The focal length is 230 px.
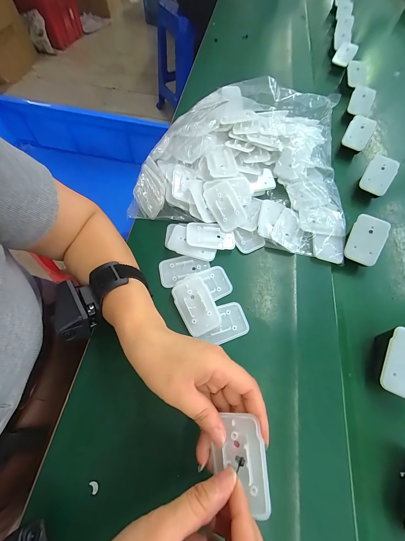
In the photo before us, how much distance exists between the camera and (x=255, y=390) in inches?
7.44

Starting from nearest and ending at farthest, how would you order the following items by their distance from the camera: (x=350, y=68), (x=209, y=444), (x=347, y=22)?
1. (x=209, y=444)
2. (x=350, y=68)
3. (x=347, y=22)

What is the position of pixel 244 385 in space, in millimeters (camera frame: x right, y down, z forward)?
(34, 94, 188)

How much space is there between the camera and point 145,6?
143.9cm

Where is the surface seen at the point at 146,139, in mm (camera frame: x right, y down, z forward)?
(-160, -377, 654)

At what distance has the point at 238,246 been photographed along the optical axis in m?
0.331

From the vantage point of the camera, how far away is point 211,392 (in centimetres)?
21.0

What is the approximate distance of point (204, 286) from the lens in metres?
0.293

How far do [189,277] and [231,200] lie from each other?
0.130m

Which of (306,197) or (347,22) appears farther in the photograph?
(347,22)

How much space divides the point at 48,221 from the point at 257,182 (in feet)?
0.952

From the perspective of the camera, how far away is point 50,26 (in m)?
1.417

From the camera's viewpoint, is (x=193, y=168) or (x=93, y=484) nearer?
(x=93, y=484)

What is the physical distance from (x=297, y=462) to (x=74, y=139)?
34.61 inches

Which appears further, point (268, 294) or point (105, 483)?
point (268, 294)

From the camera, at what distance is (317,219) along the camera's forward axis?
32.4 centimetres

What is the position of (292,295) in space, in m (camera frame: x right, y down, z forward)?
(0.118, 0.032, 0.299)

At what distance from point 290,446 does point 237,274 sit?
0.639 ft

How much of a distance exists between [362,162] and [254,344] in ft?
1.260

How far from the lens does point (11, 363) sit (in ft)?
0.642

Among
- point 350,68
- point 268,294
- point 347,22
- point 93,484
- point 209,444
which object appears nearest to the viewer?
point 209,444

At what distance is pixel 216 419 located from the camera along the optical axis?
0.615 feet

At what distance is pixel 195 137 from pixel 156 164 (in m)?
0.072
